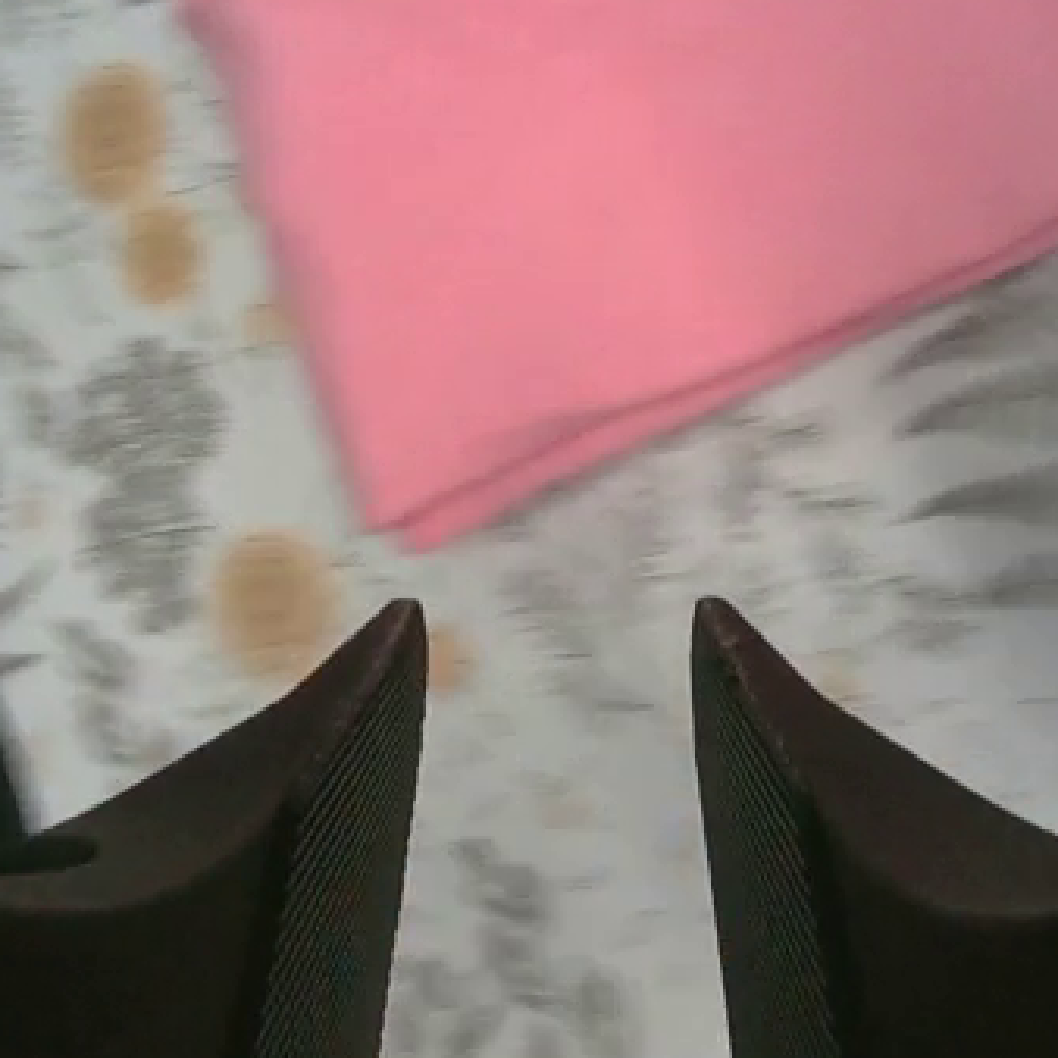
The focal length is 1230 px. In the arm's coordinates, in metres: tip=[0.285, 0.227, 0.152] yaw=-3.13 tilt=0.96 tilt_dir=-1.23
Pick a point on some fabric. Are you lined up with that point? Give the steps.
Fabric: at (662, 48)
Spot straight below the gripper: (829, 561)
Error right in the image ≈ -0.027 m
Error up in the image ≈ 0.109 m
Image right, in the arm's axes = (cos(yaw), sin(yaw)) = (cos(-3.13), sin(-3.13)) = (-1.000, -0.012)
Image up, in the arm's axes = (-sin(yaw), cos(yaw)) = (0.012, -1.000)
Move = error right × image right + error up × image up = -0.027 × (-1.000, -0.012) + 0.109 × (0.012, -1.000) = (0.028, -0.109) m
Goal = tip + move = (0.285, 0.227) + (0.028, -0.109) = (0.313, 0.118) m
Length of the move = √(0.028² + (-0.109)²) = 0.113 m
Lined up (within 0.02 m)? 0.113 ≥ 0.02, so no
